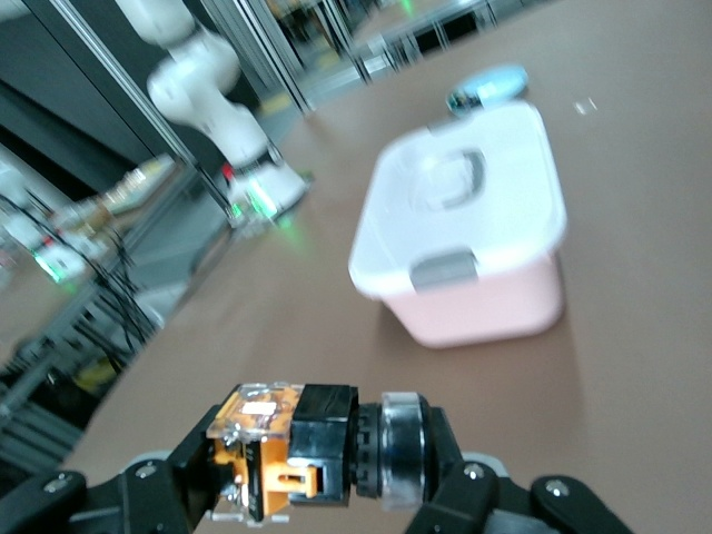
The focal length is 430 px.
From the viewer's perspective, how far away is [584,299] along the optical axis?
498mm

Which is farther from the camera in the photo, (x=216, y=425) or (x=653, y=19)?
(x=653, y=19)

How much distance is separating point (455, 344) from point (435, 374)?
0.151ft

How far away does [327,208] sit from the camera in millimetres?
973

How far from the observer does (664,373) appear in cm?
40.3

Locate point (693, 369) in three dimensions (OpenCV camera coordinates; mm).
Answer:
(309, 93, 393)

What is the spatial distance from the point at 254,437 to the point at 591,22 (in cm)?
126.3

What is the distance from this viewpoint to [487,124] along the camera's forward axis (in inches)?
22.91

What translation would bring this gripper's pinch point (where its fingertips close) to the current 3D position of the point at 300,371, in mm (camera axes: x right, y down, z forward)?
(-74, 91, 469)

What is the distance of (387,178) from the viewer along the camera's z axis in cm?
61.5

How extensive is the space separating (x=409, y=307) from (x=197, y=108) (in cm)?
67.9

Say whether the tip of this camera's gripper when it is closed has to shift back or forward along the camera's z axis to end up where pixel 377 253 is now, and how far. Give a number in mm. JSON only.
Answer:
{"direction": "forward", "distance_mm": 326}

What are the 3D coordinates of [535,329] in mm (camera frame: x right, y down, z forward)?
(202, 70, 490)

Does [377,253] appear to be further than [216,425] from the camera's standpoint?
Yes

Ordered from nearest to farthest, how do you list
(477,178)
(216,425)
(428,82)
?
(216,425) < (477,178) < (428,82)

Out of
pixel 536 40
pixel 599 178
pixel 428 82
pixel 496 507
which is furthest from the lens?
pixel 428 82

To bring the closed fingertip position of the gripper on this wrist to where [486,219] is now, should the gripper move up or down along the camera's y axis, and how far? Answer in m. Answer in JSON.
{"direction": "up", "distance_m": 0.115}

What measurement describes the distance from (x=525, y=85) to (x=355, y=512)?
92.2cm

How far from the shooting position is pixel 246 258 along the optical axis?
3.213ft

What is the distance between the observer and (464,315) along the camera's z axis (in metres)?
0.48

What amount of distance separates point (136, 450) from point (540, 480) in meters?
0.74

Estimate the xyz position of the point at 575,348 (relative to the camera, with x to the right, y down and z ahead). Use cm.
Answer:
(23.4, 8.6, 46.1)

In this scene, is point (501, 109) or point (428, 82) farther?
point (428, 82)

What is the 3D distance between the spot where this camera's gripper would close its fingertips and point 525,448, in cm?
32.4

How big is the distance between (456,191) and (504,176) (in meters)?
0.06

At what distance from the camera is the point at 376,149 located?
3.545ft

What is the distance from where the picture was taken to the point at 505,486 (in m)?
0.11
